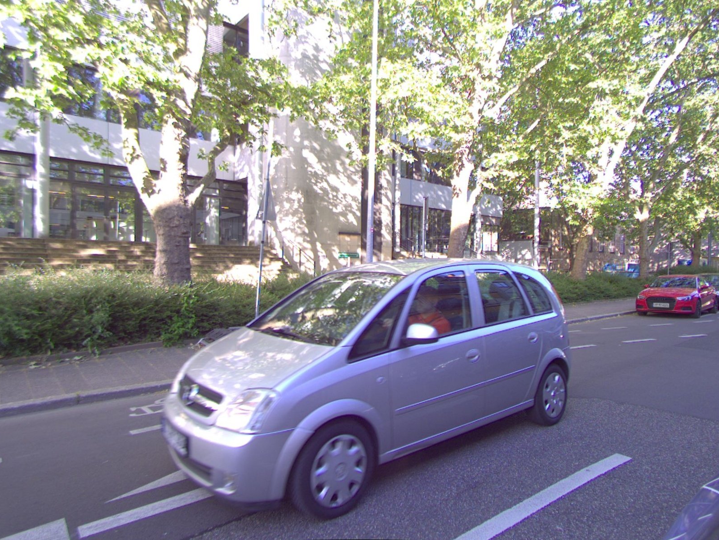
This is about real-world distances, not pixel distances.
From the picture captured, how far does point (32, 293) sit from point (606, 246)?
62557mm

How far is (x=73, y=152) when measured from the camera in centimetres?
1771

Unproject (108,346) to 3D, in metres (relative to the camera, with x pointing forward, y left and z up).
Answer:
(7.24, 4.06, -1.19)

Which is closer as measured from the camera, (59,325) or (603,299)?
(59,325)

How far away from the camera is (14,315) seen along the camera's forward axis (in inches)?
252

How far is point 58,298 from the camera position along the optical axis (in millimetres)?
7038

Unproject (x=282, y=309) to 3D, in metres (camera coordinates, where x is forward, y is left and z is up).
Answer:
(4.14, 0.72, -0.35)

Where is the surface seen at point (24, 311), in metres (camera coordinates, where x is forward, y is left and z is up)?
(6.75, 5.07, -0.60)

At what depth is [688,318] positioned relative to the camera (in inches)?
550

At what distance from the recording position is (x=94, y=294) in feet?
23.4

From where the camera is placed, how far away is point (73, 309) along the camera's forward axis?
7.26 meters

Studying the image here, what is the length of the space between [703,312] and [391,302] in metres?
16.1

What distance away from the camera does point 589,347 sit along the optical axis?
862cm

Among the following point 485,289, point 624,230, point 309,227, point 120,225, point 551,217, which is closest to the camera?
point 485,289

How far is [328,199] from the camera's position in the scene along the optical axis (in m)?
19.9

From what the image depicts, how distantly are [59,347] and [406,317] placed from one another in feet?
18.6

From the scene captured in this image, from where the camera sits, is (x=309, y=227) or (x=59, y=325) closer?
(x=59, y=325)

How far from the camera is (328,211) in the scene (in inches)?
782

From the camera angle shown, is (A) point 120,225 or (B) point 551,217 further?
(B) point 551,217

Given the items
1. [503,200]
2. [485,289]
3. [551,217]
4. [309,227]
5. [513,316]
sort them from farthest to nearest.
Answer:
[551,217], [503,200], [309,227], [513,316], [485,289]

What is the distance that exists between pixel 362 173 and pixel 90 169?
13695 millimetres

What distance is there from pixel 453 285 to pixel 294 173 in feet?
52.1

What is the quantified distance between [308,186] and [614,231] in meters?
42.3
